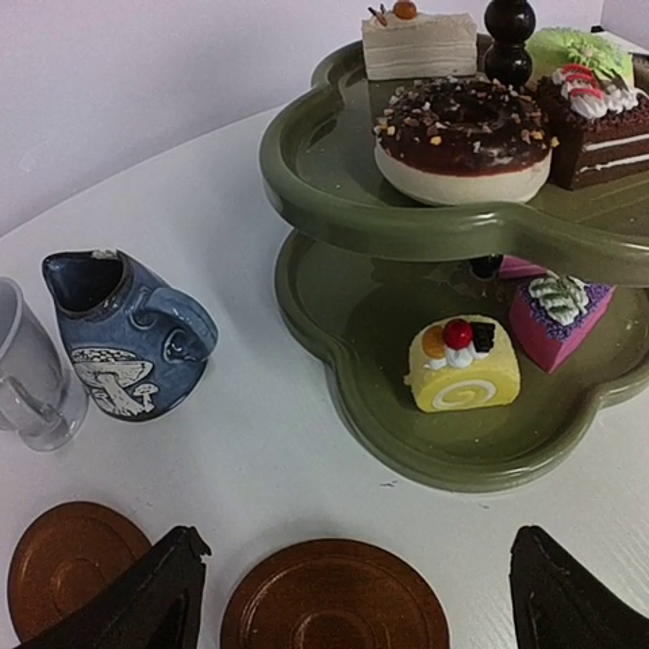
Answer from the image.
Q: If air were blown at the pink cake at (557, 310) from the outside inward toward the photo's middle, which way would the pink cake be pushed, left or right? Format: JSON
A: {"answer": "left"}
Q: Which sideways error, right or left from the camera's view, does the gripper have when the pink cake is the reference? Format: JSON
A: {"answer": "left"}
